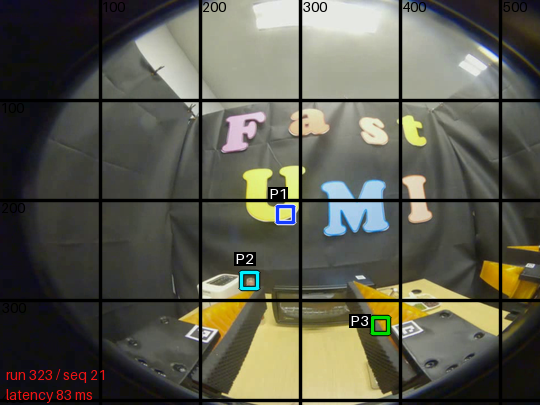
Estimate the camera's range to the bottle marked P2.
~605 mm
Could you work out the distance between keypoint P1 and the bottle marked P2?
~466 mm
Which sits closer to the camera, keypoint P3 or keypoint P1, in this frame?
keypoint P3
